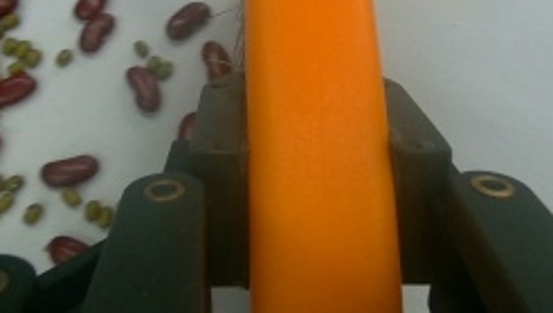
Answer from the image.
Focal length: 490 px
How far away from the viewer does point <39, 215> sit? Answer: 128 millimetres.
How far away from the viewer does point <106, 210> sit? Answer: 132 millimetres.
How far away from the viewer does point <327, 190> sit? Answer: 70 millimetres.
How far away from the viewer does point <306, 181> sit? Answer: 70 millimetres.
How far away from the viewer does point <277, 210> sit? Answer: 70 millimetres.
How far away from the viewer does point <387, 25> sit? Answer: 166 millimetres.
